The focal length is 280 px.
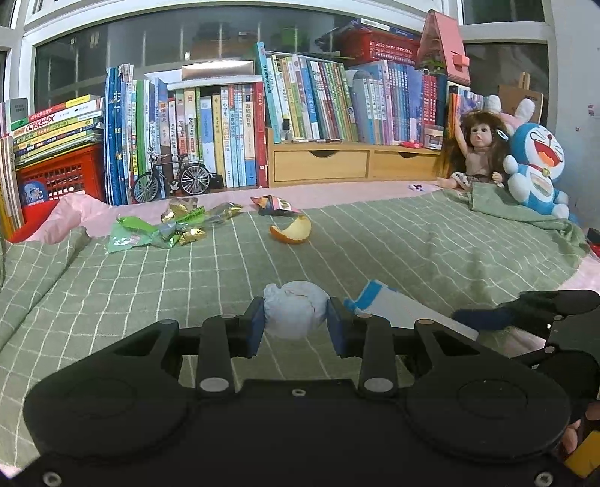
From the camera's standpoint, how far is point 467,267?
29.4cm

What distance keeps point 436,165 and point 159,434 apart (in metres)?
0.82

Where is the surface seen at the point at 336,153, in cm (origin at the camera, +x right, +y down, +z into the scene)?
(8.8, -19.2, 62.3)

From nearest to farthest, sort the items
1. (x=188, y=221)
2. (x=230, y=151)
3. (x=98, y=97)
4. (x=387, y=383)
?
(x=387, y=383)
(x=188, y=221)
(x=98, y=97)
(x=230, y=151)

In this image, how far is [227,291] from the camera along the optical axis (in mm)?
258

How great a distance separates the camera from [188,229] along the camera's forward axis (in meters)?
0.34

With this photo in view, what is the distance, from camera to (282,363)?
0.603ft

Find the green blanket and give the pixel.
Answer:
[413, 255]

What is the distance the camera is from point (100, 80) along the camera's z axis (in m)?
0.59

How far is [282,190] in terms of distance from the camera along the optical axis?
0.57 m

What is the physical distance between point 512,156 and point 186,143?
711 mm

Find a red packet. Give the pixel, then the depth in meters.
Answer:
(276,204), 0.416 meters

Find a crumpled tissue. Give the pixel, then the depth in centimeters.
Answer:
(293, 314), 13.1 centimeters

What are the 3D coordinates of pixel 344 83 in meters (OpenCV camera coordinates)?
(0.115, -0.380, 0.617)

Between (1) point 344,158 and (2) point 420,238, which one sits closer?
(2) point 420,238

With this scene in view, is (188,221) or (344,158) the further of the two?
(344,158)

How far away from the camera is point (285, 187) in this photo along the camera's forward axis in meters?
0.59

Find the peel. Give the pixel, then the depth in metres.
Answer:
(293, 232), 0.357 metres

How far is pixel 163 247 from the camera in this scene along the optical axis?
0.33 m

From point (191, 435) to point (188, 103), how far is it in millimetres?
594

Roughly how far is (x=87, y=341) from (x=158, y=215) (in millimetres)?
300
